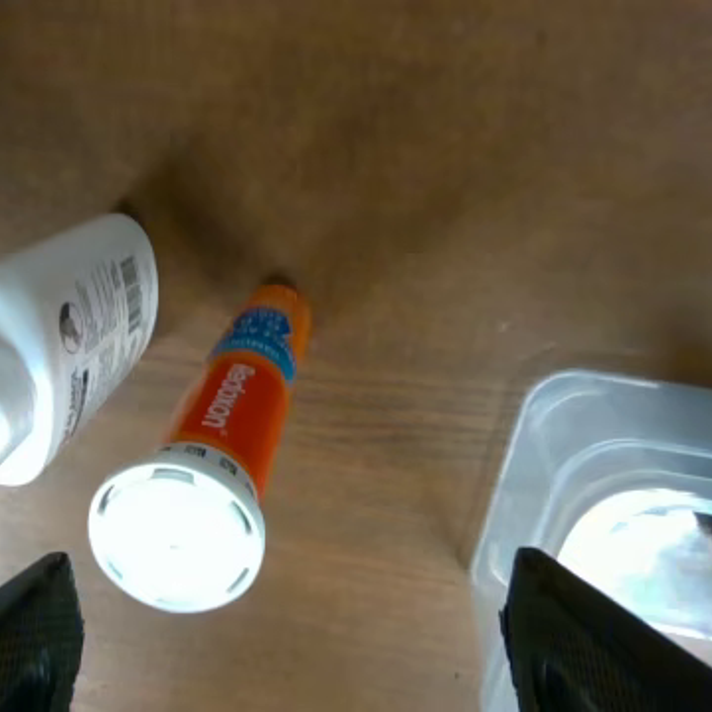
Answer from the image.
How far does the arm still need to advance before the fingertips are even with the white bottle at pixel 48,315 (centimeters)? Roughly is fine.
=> Roughly 8 centimeters ahead of the tips.
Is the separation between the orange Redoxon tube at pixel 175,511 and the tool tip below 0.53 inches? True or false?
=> False.
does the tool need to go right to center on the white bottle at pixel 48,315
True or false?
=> False.
